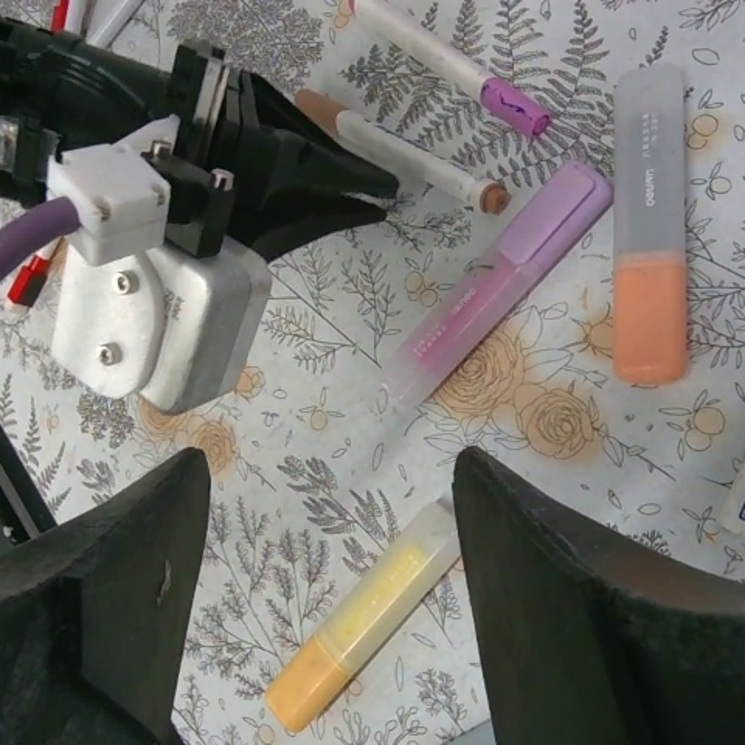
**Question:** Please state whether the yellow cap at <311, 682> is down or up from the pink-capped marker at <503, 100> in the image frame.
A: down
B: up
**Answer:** A

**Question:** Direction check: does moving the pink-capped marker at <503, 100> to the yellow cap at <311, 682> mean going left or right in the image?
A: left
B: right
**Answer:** A

